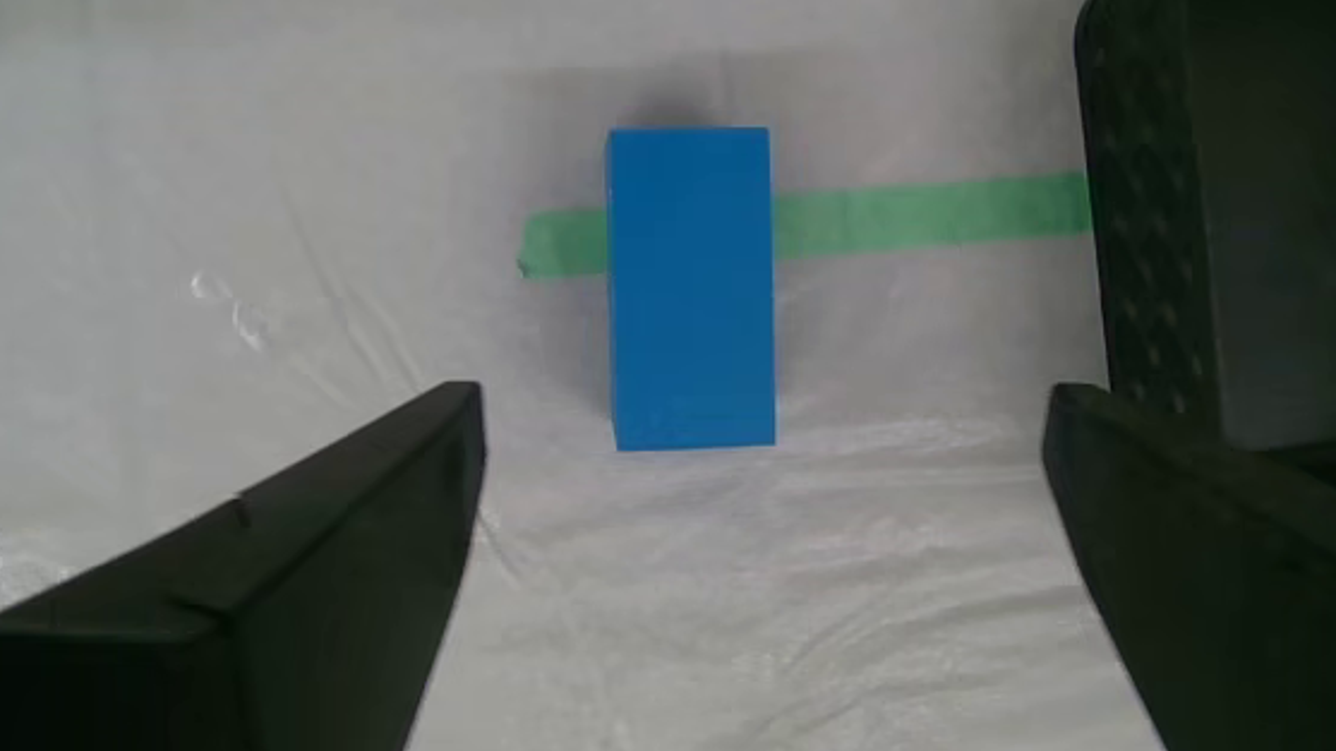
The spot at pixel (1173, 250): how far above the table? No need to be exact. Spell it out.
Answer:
four centimetres
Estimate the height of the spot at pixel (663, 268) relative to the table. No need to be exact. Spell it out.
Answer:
four centimetres
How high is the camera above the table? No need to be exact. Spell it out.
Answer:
twenty-seven centimetres
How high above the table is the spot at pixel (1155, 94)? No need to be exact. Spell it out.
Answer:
four centimetres
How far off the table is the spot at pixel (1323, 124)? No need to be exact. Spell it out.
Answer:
zero centimetres
